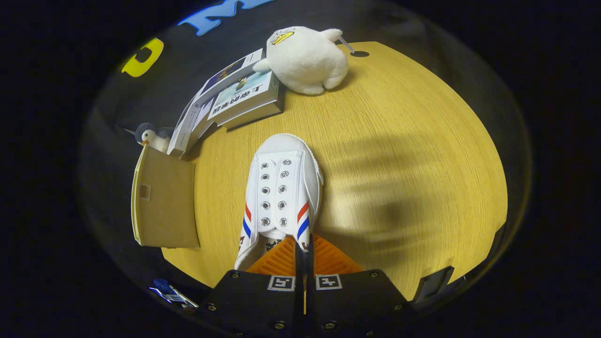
### Would you say the white shoe located at [281, 188] or the table located at [398, 141] is farther from the camera?
the table

### Figure out whether the surface at [335, 220] or the surface at [276, 122] is nearer the camera.
the surface at [335, 220]

### Who's farther from the camera here, the books located at [234, 98] or the surface at [214, 159]?
the surface at [214, 159]

